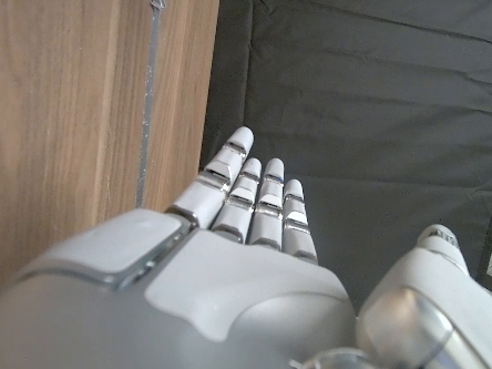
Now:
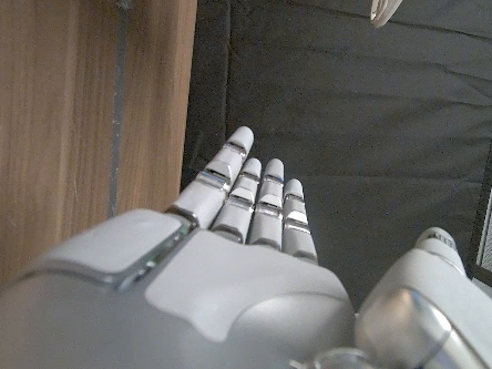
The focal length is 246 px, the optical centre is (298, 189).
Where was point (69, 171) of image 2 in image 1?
[104, 173]
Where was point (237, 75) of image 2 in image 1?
[257, 76]
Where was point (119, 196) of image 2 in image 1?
[144, 197]
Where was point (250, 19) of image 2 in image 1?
[272, 19]
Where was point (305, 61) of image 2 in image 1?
[325, 64]
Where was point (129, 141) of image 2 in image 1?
[155, 141]
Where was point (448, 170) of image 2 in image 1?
[463, 177]
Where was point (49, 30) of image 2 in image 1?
[93, 32]
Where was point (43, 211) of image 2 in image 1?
[80, 213]
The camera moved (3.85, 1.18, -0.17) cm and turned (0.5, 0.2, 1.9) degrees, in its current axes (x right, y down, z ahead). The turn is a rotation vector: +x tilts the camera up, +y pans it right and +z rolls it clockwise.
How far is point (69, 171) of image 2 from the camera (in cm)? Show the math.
In image 1: (104, 173)
Lens distortion: small
With the camera's turn undone = (104, 173) rotated by (-0.5, -0.2, -1.9) degrees = (102, 182)
Shift in x = 102 - 69 = 33 px
Pixels from centre = 102 - 298 = -196 px
Depth = (focal length · move right - pixels from centre · move ahead) / shift = (246 · 3.85 - (-196) · (-0.17)) / 33 = (947.1 - 33.32) / 33 = 913.78 / 33 = 27.7 cm
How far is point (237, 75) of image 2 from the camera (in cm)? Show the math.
In image 1: (257, 76)
Lens distortion: small, but non-square pixels can throw off triangulation
Depth by eye ≈ 60.0 cm
